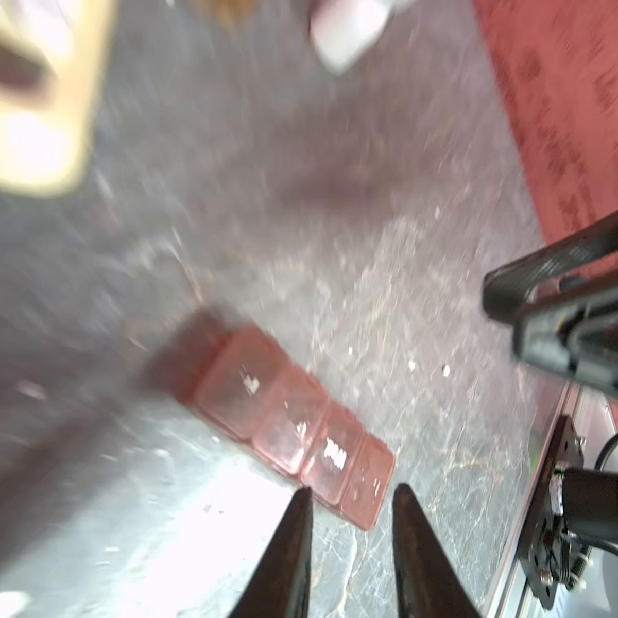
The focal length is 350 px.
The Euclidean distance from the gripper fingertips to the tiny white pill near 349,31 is 25 centimeters.
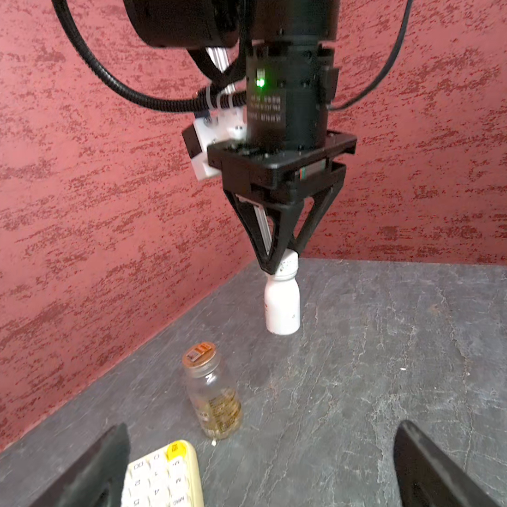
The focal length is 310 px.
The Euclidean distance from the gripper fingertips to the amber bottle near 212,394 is 25 centimeters.
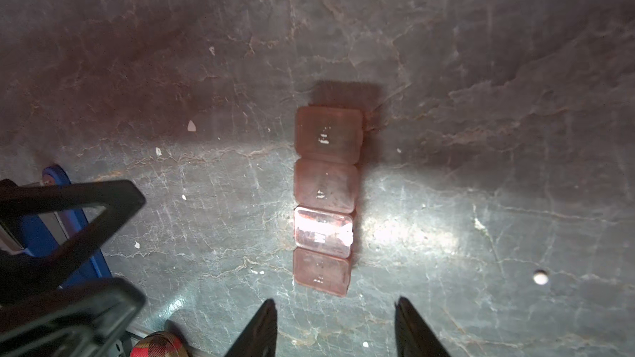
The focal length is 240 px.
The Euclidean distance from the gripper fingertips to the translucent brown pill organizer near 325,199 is 7 centimeters.
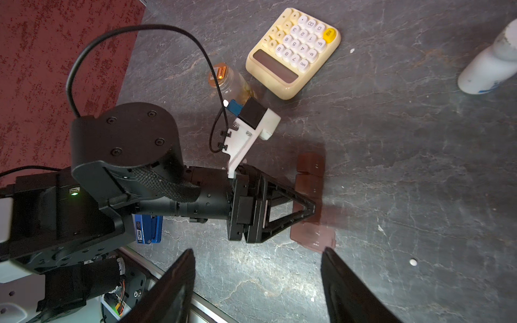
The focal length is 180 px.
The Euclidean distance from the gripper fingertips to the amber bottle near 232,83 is 24 centimeters.
